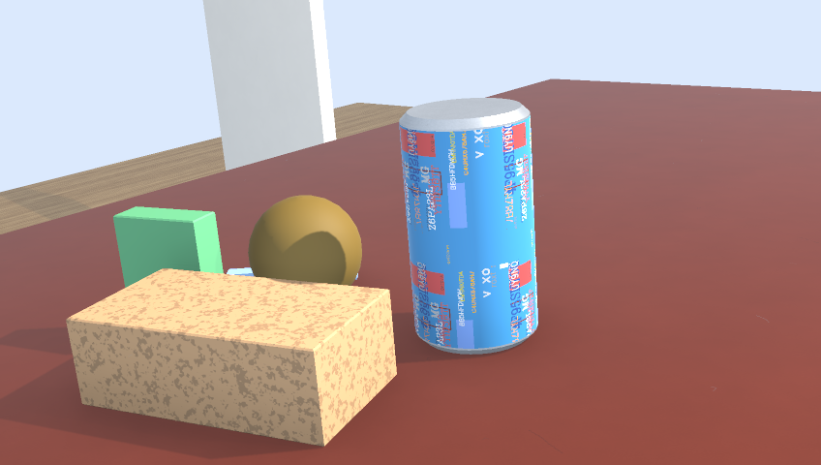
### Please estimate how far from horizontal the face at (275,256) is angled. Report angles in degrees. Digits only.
77

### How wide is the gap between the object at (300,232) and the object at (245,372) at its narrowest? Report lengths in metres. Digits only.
0.040

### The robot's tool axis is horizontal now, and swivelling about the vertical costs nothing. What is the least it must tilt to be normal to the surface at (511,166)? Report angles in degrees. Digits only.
0

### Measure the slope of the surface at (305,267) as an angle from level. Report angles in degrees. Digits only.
89

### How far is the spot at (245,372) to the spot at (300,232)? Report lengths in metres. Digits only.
0.132

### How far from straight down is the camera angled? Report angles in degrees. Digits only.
73

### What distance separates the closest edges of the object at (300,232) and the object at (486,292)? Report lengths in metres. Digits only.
0.045

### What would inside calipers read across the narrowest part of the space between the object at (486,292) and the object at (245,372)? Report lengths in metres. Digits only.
0.031

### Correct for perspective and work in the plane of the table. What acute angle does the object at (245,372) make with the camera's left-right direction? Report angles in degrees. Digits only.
25

